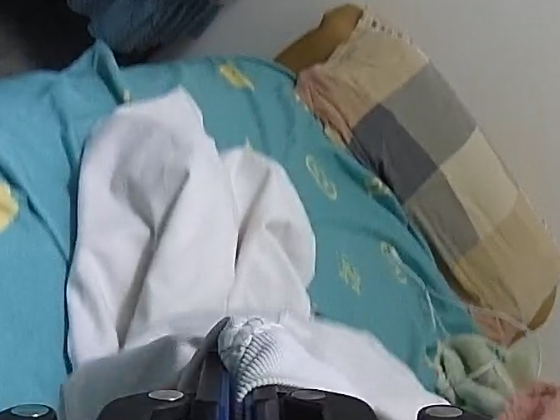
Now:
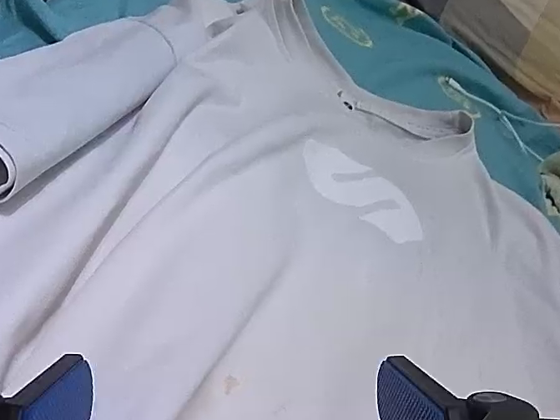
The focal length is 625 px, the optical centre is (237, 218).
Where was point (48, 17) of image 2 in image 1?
[120, 80]
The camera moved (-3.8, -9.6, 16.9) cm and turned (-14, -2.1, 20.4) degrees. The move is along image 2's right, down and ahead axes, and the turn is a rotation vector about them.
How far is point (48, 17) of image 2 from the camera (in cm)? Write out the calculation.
In image 1: (120, 80)
Lens distortion: too large to triangulate
Depth by eye ≈ 37.2 cm
